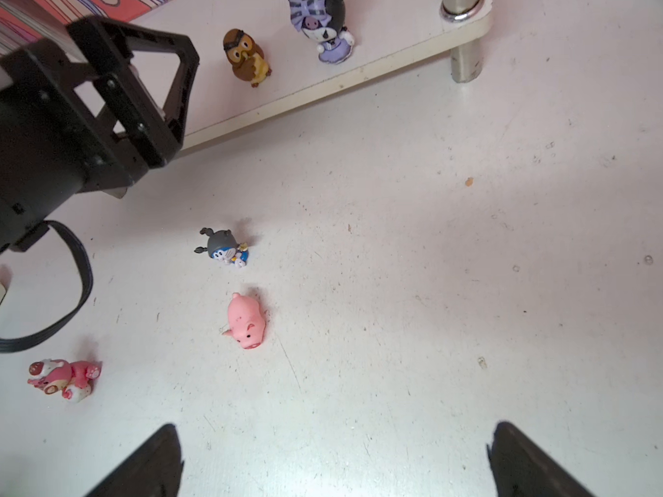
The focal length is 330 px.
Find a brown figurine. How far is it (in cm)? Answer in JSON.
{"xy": [243, 51], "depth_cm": 28.9}
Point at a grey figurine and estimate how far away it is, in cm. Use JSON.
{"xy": [230, 251], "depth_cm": 33.2}
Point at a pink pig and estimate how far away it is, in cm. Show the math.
Position in the image: (246, 321)
Edge pixels: (228, 318), (265, 325)
Apparent size = sqrt((265 - 228)^2 + (325 - 318)^2) = 38 px
True size ≈ 3.5 cm
Distance from the camera = focal length * true size / apparent size = 330 * 3.5 / 38 = 30.4 cm
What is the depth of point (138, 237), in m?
0.437
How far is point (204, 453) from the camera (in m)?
0.318
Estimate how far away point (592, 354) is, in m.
0.222
